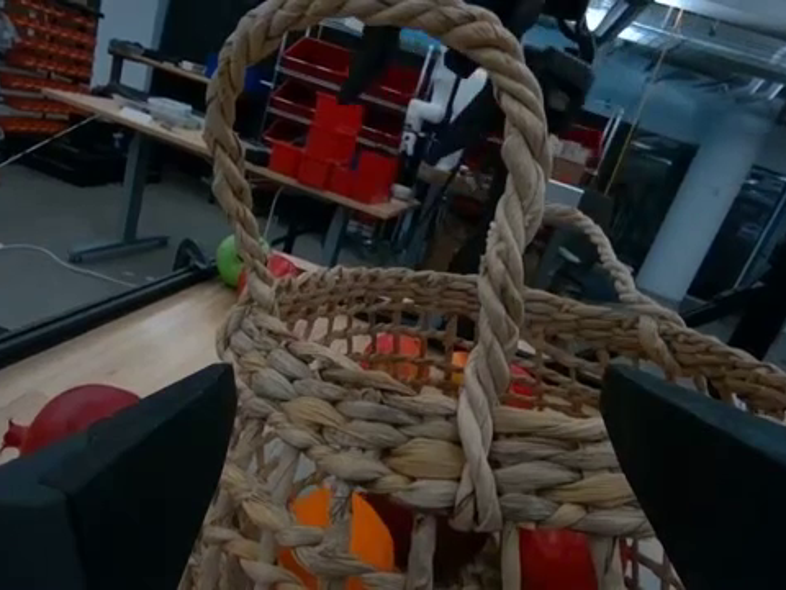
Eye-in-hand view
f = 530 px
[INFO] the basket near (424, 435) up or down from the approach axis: Down
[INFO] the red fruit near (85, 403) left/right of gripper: Left
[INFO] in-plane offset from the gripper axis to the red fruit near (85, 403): 19.3 centimeters to the left, 11.7 centimeters down
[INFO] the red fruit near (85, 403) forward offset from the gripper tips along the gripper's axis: 18.9 centimeters
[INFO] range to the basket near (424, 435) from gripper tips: 3.4 centimeters
